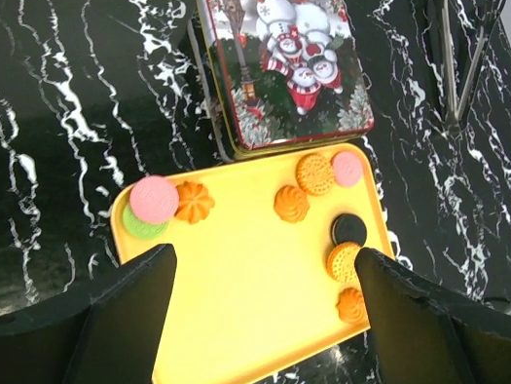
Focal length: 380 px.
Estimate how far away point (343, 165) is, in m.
0.463
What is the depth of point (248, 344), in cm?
39.5
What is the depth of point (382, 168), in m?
0.503
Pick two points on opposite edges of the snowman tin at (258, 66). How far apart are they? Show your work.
Real size ≈ 17.5 cm
Opposite edges: (202, 81), (353, 43)
Size in the image = √((353 − 202)² + (81 − 43)²) = 156 px
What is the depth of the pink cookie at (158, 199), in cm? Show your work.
Real size ≈ 4.4 cm
Opposite edges: (129, 199), (178, 199)
Size in the image = 178 − 129 = 49 px
Distance = focal length × real size ÷ size in the image = 380 × 4.4 ÷ 49 = 34.1 cm
